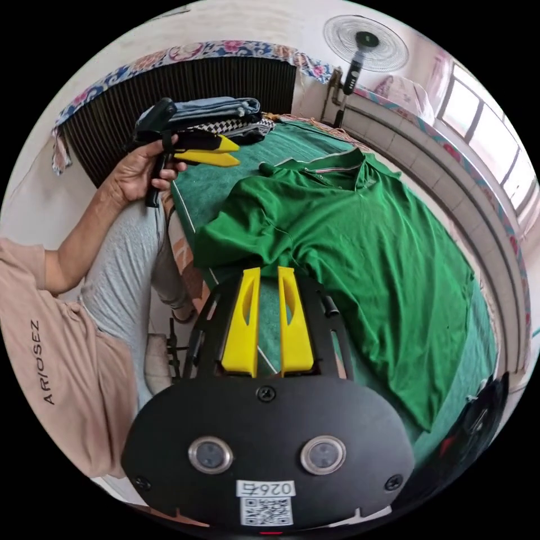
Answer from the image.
How far does the spot at pixel column 246, row 228 sit from the spot at pixel column 341, row 197, in mm?
309

how far away is the spot at pixel column 397, row 182 from the camera in this shot
I need it in mm.
520

Which would the camera see as farther away: the spot at pixel column 322, row 169 or the spot at pixel column 242, row 144?
spot at pixel column 242, row 144

Could you estimate how far the spot at pixel column 292, row 145 is from the camera, in mm?
630

I'm checking: the spot at pixel column 341, row 197 further than 200 mm from the camera? Return a boolean.
true

Depth of the spot at pixel column 394, row 333 from the viewer, in mm?
283

